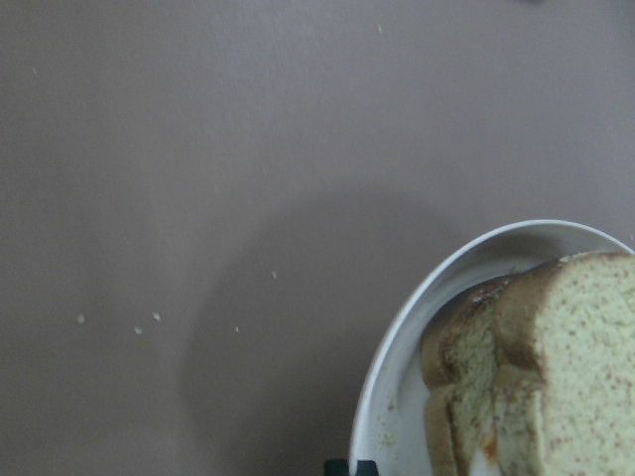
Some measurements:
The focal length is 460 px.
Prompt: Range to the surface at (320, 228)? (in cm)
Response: About 23.7 cm.

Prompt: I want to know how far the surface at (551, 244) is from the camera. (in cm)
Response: About 21.5 cm.

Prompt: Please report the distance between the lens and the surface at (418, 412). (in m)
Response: About 0.183 m.

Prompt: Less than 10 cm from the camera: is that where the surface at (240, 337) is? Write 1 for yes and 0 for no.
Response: 0

